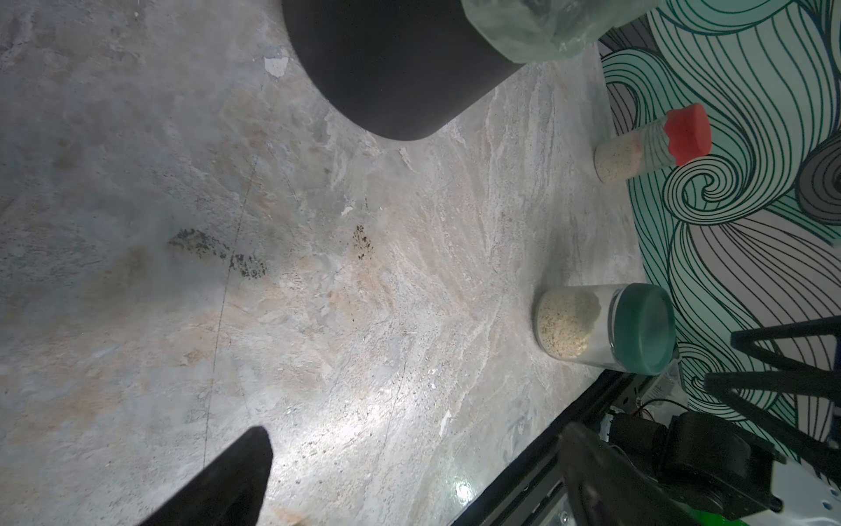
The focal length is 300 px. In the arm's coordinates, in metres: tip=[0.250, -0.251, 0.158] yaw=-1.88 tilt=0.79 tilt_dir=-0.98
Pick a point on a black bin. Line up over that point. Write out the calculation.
Black bin: pixel (400, 67)
Going straight down, the gripper lands at: (307, 362)
Offset right in the picture ≈ 0.033 m
Offset up in the picture ≈ 0.186 m
Picture right, in the arm's axes = (cos(yaw), sin(yaw)) = (cos(-1.88), sin(-1.88)) = (-0.304, -0.953)
Picture up, in the arm's axes = (-sin(yaw), cos(yaw)) = (0.953, -0.304)
Move = offset right × picture right + offset up × picture up = 0.033 × (-0.304, -0.953) + 0.186 × (0.953, -0.304) = (0.167, -0.088) m
Target = tip + move = (0.250, -0.251) + (0.167, -0.088) = (0.417, -0.339) m
Length of the move = √(0.167² + (-0.088)²) = 0.189 m
Already lined up (within 0.02 m)? 0.189 ≥ 0.02, so no
